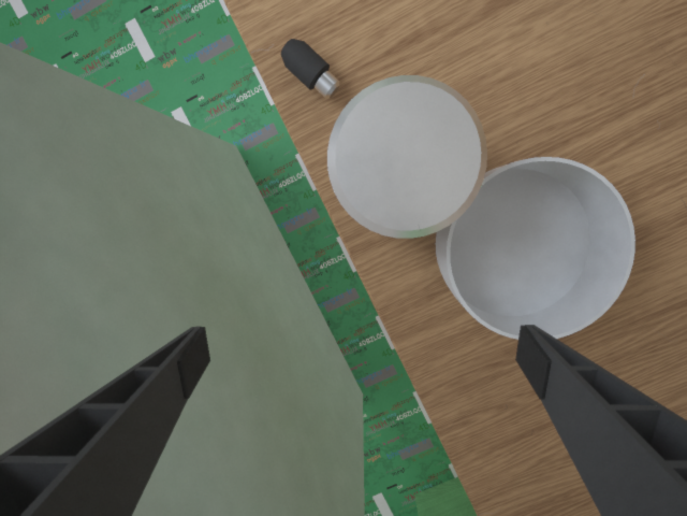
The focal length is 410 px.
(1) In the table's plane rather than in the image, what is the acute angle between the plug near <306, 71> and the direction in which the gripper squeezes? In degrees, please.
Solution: 43°
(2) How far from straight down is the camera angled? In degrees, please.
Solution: 8°
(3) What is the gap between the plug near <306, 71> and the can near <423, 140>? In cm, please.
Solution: 3 cm
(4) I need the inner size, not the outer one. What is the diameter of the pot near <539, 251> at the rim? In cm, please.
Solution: 11 cm
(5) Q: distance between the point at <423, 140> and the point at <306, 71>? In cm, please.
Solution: 12 cm
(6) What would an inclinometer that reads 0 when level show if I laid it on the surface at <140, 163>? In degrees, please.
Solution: 90°
